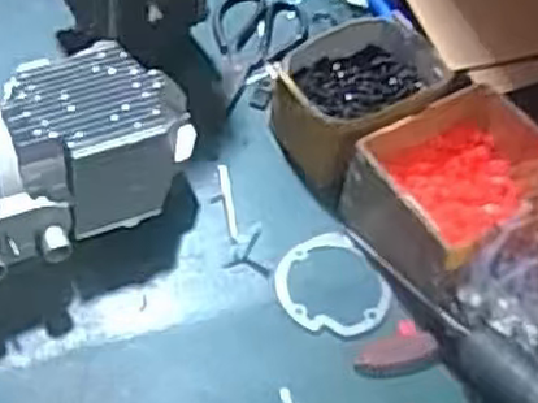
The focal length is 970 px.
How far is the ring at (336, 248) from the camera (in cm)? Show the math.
Edges: (294, 245), (368, 335)
Real size ≈ 10.3 cm
Size in pixels = √((368 − 294)² + (335 − 245)²) = 117 px
Distance = focal length × real size ÷ size in pixels = 970 × 10.3 ÷ 117 = 85.4 cm
